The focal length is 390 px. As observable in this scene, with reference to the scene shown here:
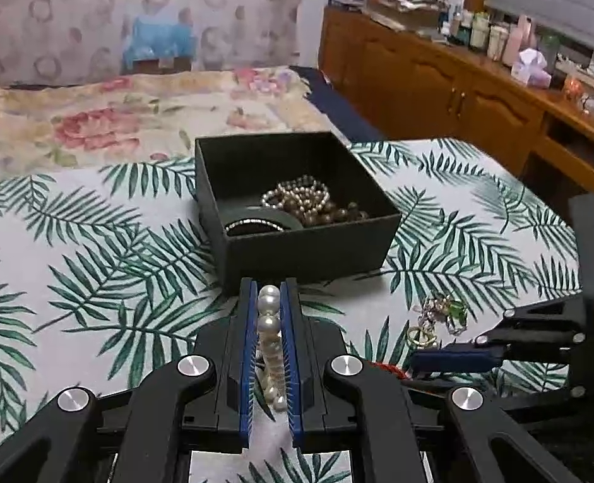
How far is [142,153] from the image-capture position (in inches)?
35.79

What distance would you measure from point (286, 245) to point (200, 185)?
0.316ft

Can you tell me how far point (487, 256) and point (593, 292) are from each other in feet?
0.808

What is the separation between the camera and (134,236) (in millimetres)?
292

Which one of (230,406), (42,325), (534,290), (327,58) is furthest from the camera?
(327,58)

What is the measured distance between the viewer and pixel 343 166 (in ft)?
1.103

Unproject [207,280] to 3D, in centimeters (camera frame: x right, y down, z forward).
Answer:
(-6.3, 2.8, 27.3)

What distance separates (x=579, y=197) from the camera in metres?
0.144

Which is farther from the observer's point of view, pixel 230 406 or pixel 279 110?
pixel 279 110

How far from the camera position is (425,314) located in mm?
278

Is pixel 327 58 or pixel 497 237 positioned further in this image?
pixel 327 58

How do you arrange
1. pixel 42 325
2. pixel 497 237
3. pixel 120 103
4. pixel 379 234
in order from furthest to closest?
pixel 120 103, pixel 497 237, pixel 379 234, pixel 42 325

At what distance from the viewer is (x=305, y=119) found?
119.8 cm

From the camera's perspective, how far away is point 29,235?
0.267 meters

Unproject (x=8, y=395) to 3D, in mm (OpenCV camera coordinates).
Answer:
(-168, 99, 172)

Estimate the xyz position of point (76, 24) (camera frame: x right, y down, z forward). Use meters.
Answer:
(-1.112, -1.075, 1.506)

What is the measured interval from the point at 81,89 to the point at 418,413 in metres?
1.454

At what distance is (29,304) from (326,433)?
0.243 m

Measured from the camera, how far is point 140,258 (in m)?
0.277

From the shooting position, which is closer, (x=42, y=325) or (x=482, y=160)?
(x=42, y=325)

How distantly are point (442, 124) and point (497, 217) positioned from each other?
4.121 ft

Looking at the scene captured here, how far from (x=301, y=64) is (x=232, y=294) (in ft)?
7.420

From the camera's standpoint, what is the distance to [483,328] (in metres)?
0.273
